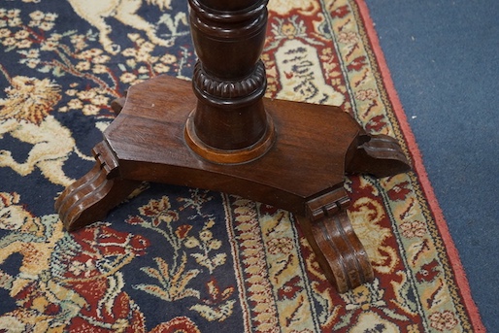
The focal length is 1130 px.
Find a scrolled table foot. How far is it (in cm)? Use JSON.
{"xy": [336, 243], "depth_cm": 163.9}
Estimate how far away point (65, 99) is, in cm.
193.3
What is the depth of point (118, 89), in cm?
195.2
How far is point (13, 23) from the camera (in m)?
2.093
